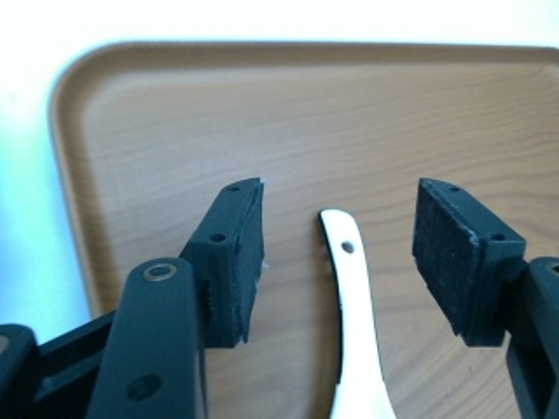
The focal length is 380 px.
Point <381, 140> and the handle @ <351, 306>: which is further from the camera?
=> point <381, 140>
